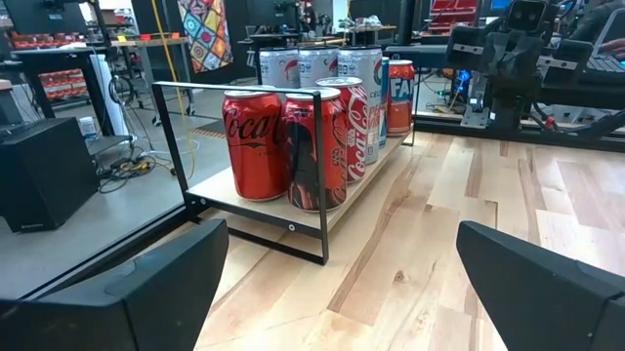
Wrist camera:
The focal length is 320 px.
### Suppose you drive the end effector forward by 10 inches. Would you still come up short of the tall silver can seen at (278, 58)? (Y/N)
Y

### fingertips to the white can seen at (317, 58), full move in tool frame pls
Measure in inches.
0 inches left, 2 inches up and 14 inches forward, gripper frame.

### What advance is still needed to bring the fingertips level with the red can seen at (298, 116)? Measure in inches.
8 inches.

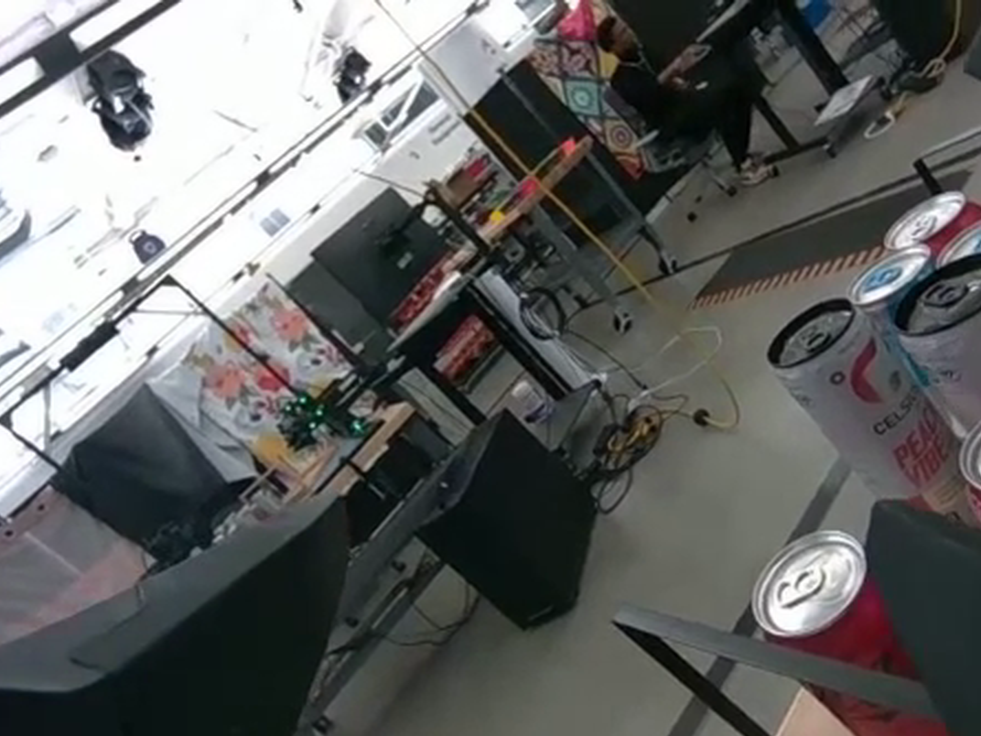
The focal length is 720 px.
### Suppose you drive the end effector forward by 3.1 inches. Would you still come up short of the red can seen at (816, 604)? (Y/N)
Y

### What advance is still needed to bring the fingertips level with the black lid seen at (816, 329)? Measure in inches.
11 inches.

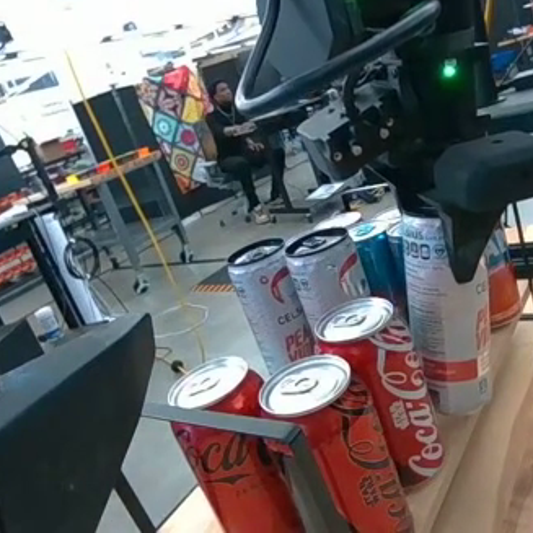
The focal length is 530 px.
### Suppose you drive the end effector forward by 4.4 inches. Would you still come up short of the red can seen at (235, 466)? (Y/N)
Y

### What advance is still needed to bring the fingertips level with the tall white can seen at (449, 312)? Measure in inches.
9 inches.

